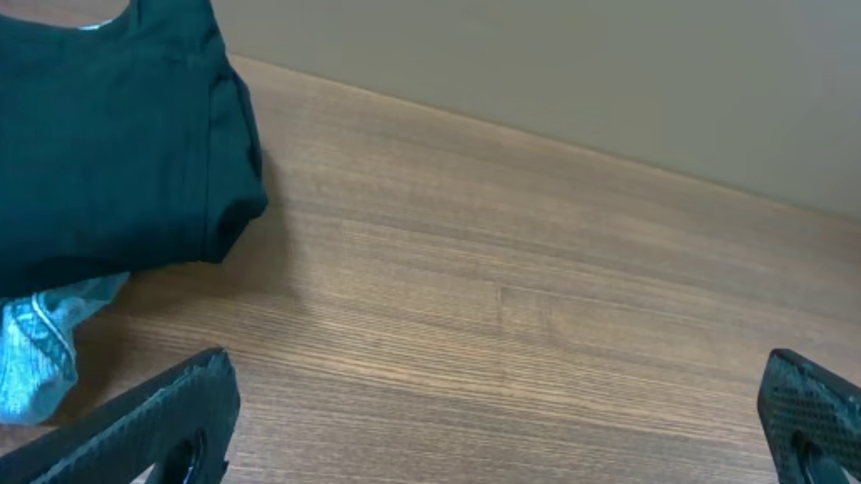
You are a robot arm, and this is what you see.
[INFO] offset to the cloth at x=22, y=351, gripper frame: left by 182 mm, down by 74 mm, forward by 83 mm
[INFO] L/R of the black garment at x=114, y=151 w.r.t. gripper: left
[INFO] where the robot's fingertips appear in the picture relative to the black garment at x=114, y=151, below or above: below
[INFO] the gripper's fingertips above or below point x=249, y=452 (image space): above
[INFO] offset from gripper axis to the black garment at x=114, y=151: left by 185 mm, down by 26 mm
